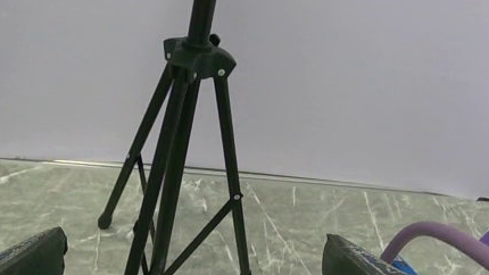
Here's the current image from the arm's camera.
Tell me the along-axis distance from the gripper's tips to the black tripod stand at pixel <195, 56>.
Estimated 24.5 cm.

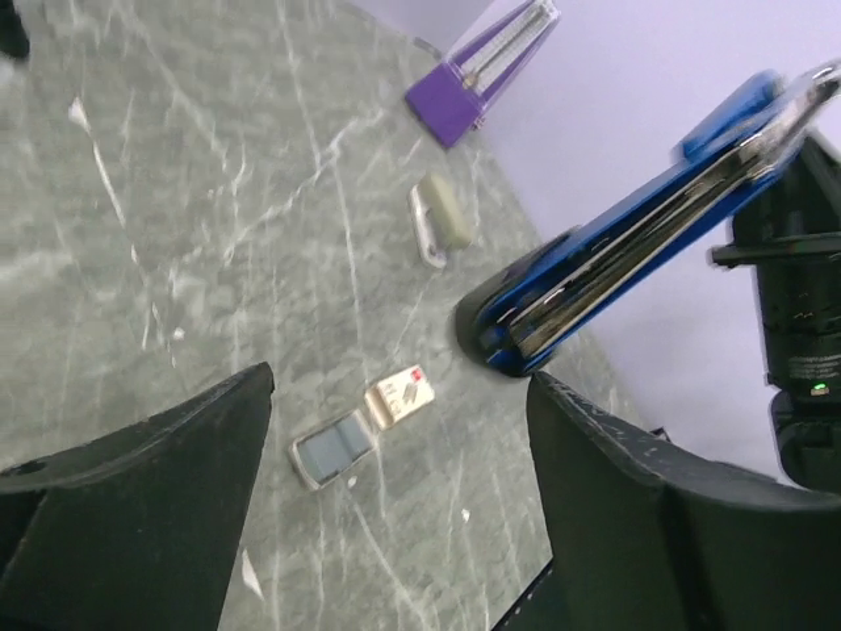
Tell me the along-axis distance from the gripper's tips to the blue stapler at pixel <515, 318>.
Estimated 1.4 cm.

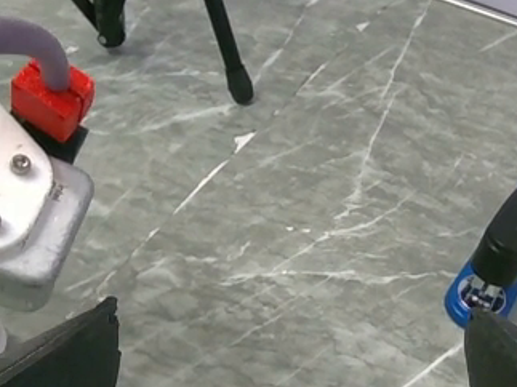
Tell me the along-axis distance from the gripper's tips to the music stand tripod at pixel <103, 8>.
Estimated 36.2 cm.

